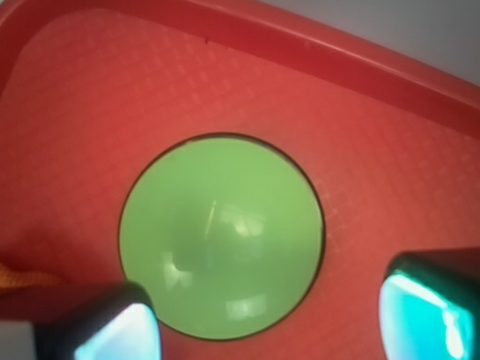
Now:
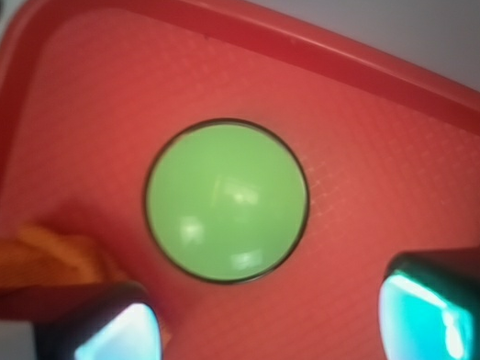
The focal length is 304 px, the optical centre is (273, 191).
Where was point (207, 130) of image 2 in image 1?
[201, 143]
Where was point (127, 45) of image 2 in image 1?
[114, 49]
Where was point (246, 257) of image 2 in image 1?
[246, 305]
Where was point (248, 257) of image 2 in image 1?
[249, 305]
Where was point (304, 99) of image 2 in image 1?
[318, 113]
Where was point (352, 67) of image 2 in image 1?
[375, 77]
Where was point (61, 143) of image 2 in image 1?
[30, 159]
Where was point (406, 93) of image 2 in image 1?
[436, 107]
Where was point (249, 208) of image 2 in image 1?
[251, 242]
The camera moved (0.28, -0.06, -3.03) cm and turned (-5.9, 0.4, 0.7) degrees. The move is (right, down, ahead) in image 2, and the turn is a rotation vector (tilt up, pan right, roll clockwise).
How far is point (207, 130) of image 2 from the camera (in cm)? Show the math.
Match in image 1: (201, 143)
Lens distortion: small
Without the rotation = (201, 143) rotated by (5.9, -0.4, -0.7) degrees = (196, 111)
Shift in y = 111 - 130 = -19 px
Pixels from centre = 111 - 191 = -80 px
Depth = (focal length · move down - pixels from centre · move ahead) / shift = (304 · (-0.06) - (-80) · (-3.03)) / (-19) = (-18.24 - 242.4) / (-19) = -260.64 / (-19) = 13.7 cm
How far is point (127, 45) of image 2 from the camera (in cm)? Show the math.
Match in image 1: (114, 49)
Lens distortion: too large to triangulate
Depth ≈ 16.2 cm
